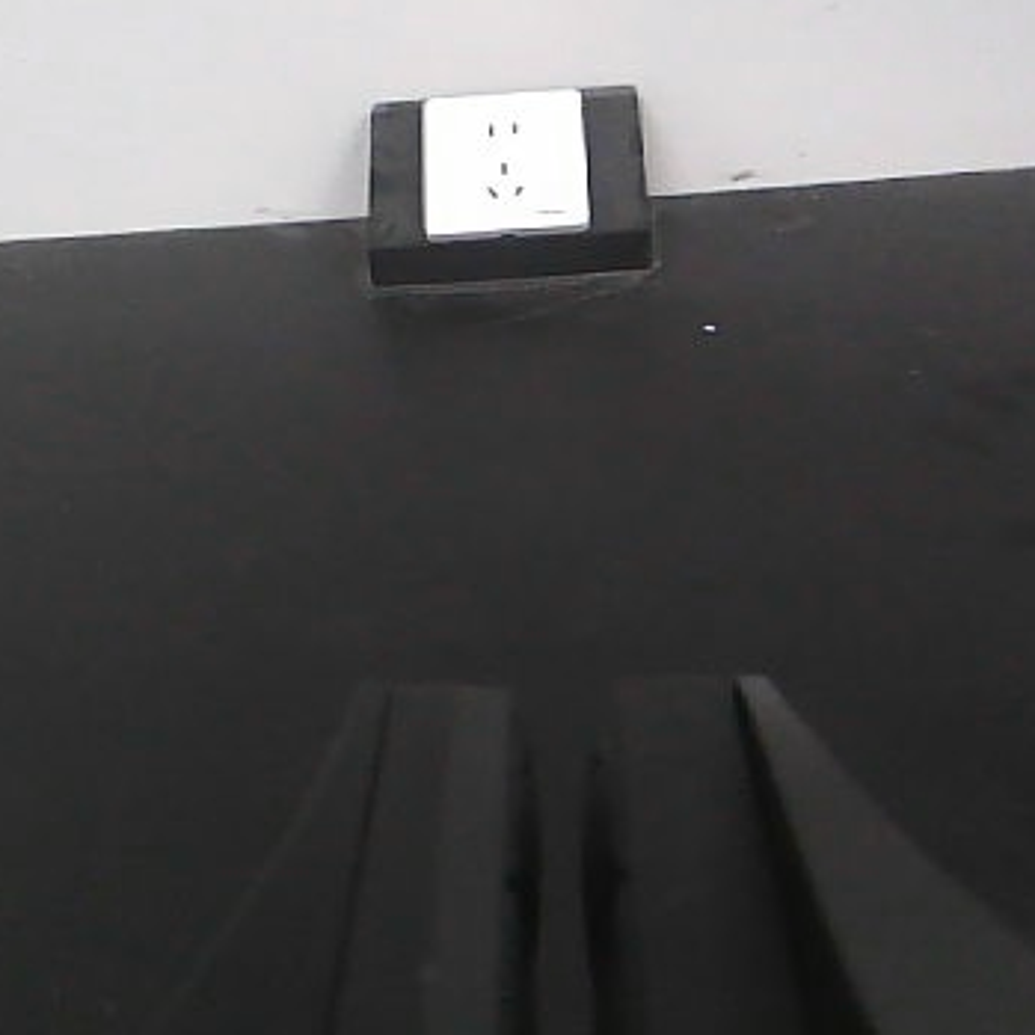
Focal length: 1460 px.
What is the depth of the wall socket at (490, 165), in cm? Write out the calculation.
Physical span ≈ 8.4 cm
Edge pixels: (426, 170), (586, 159)
Apparent span = √((586 - 426)² + (170 - 159)²) = 160 px
Depth = focal length × physical span / apparent span = 1460 × 8.4 / 160 = 76.7 cm
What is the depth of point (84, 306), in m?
0.772
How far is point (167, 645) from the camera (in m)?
0.545
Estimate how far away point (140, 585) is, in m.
0.575
